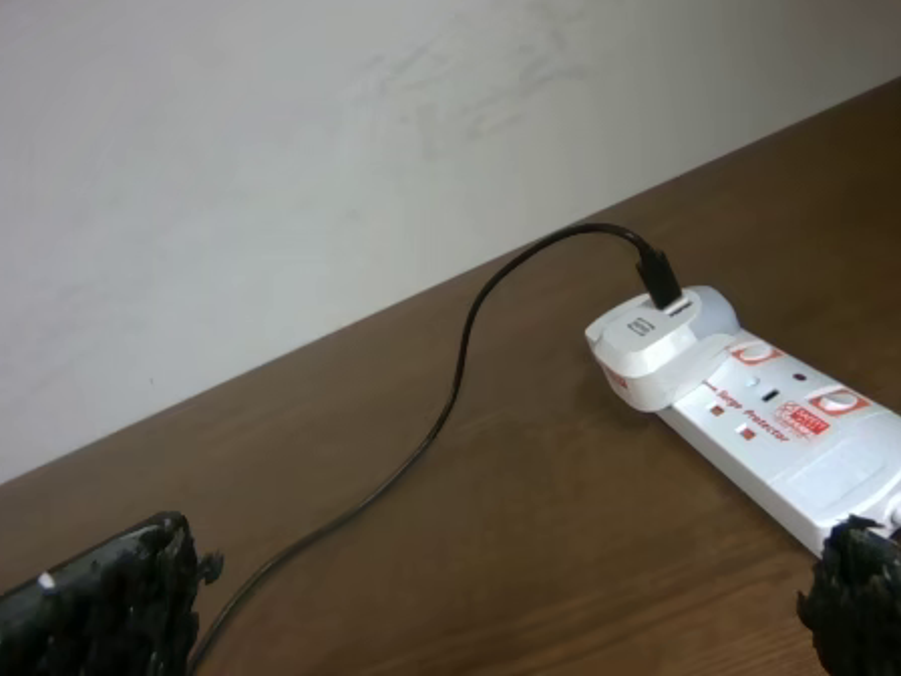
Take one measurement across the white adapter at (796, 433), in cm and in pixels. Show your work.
Physical size ≈ 15.6 cm
Endpoints: (631, 300), (893, 511)
Size in the image = √((893 - 631)² + (511 - 300)²) = 336 px
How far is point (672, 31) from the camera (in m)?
0.558
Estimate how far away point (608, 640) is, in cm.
26.4
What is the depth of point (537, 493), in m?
0.350
